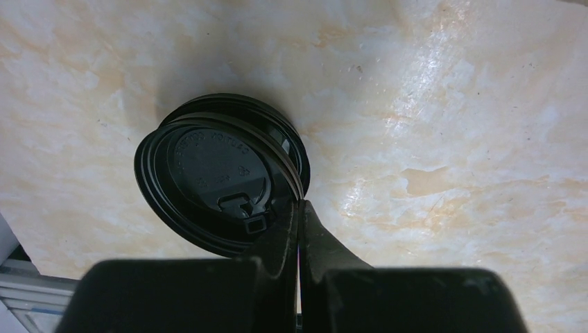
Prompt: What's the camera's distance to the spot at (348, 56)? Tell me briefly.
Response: From the viewpoint of this photo, the spot at (348, 56) is 15.6 cm away.

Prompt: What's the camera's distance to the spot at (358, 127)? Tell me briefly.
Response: From the viewpoint of this photo, the spot at (358, 127) is 18.4 cm away.

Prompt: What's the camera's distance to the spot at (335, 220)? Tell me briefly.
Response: From the viewpoint of this photo, the spot at (335, 220) is 24.5 cm away.

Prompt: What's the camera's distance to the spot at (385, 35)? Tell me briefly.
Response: From the viewpoint of this photo, the spot at (385, 35) is 14.8 cm away.

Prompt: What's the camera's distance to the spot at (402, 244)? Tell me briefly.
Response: From the viewpoint of this photo, the spot at (402, 244) is 26.4 cm away.

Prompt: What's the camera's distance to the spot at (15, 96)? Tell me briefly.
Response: From the viewpoint of this photo, the spot at (15, 96) is 17.8 cm away.

